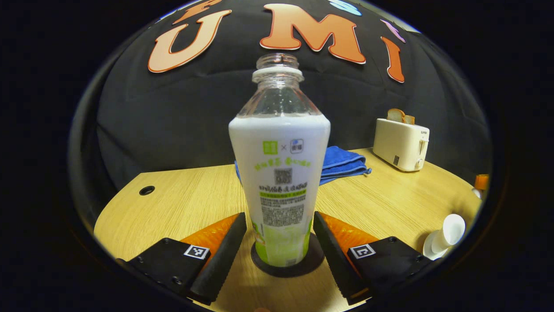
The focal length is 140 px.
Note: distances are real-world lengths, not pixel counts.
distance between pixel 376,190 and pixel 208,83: 19.6 in
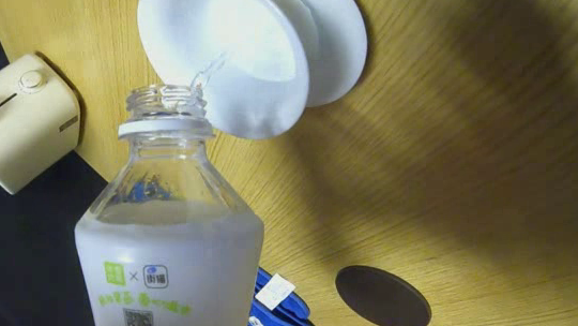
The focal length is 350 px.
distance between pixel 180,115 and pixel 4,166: 14.6 in
